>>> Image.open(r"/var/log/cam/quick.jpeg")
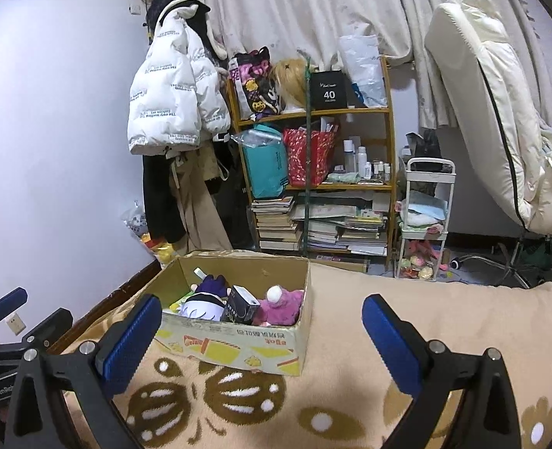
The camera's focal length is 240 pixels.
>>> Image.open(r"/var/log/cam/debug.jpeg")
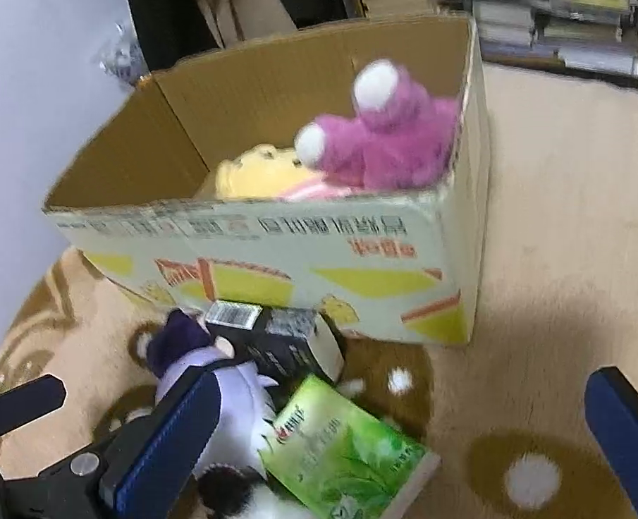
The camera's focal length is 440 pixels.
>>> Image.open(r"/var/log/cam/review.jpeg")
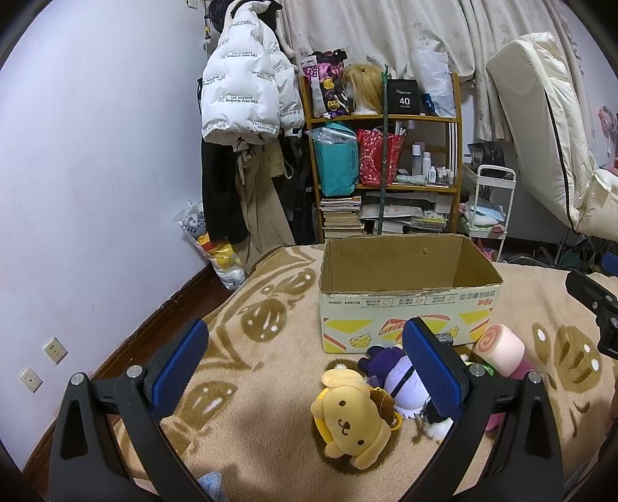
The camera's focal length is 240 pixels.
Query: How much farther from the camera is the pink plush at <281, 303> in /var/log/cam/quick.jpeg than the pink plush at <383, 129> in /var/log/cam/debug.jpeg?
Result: 0.117 metres.
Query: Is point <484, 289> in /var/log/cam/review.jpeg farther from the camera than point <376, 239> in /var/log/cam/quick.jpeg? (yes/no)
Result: No.
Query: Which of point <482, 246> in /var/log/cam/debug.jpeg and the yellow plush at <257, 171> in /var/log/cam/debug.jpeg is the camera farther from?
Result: The yellow plush at <257, 171> in /var/log/cam/debug.jpeg.
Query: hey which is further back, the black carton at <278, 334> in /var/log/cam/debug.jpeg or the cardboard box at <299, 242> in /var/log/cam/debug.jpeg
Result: The black carton.
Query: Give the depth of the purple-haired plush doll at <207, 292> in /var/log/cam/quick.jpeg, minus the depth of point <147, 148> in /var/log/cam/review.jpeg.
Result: -0.468 metres.
